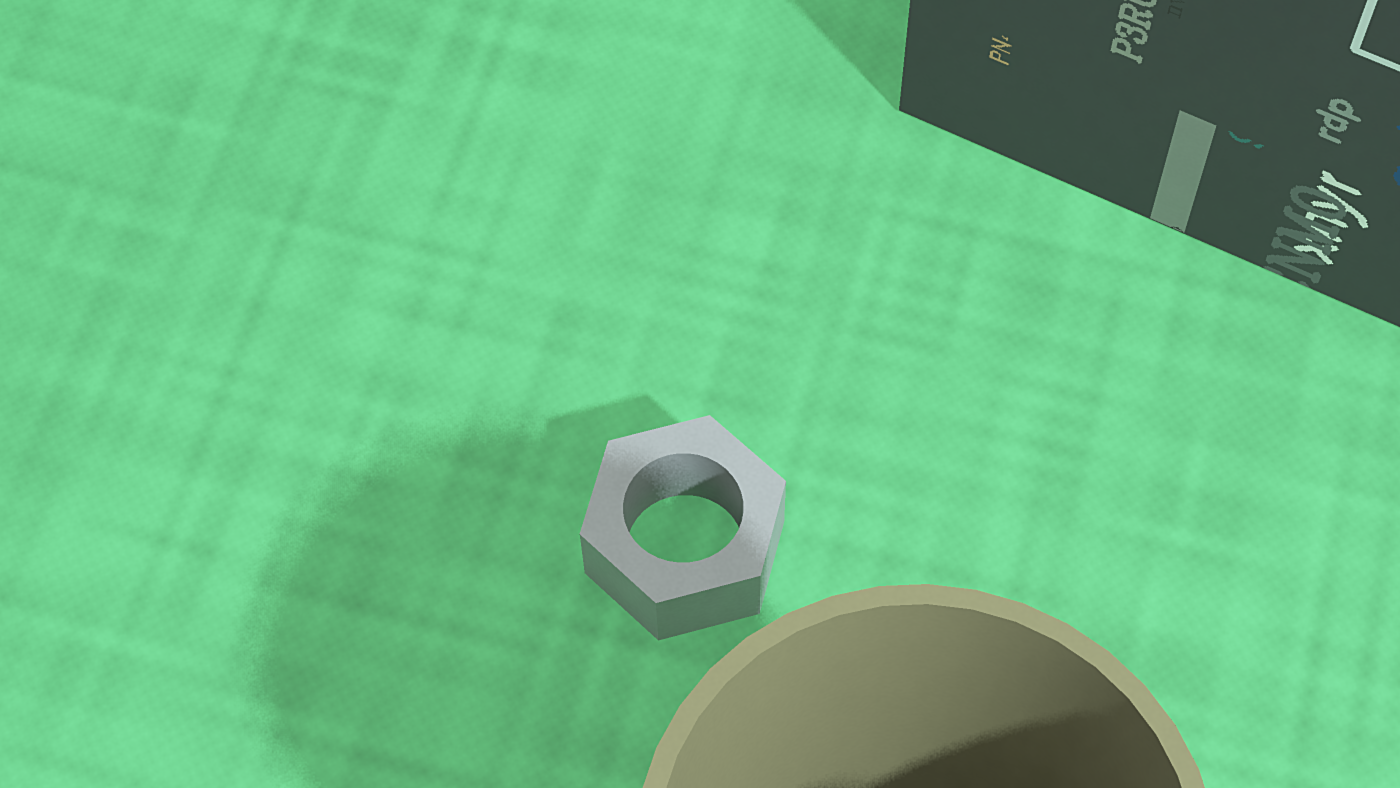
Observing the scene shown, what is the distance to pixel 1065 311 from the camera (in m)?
0.474

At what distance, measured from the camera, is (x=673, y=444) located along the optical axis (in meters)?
0.443

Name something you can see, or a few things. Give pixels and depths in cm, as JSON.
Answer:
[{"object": "nut", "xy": [677, 472], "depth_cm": 44.9}]

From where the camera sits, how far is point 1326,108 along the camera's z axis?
429 millimetres

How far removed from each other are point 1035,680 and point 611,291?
0.151 metres

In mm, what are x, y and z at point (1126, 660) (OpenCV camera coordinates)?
(74, 46, 441)

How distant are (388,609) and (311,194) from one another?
0.292ft

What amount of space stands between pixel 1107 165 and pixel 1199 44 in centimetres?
4.7

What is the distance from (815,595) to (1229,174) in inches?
4.22

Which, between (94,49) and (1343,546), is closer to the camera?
(1343,546)

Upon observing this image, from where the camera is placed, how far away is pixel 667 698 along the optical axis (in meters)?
0.439

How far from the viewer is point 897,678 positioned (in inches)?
14.31

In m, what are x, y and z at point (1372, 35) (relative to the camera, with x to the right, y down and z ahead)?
(0.109, -0.058, 0.409)

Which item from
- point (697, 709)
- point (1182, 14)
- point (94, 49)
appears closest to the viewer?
point (697, 709)

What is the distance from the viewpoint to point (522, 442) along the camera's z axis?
463 millimetres

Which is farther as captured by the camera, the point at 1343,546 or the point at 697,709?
the point at 1343,546

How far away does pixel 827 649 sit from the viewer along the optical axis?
35.3cm

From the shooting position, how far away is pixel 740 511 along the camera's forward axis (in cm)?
44.6
